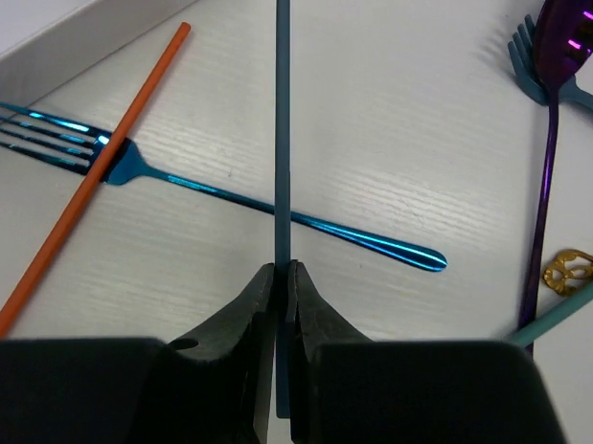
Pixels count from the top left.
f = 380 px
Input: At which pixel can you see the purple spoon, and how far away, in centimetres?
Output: <549, 183>, 19 cm
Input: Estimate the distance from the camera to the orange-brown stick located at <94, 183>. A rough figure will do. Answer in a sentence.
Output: The estimated depth of the orange-brown stick located at <94, 183> from the camera is 17 cm.
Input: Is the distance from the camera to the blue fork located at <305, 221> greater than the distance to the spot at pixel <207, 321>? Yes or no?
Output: yes
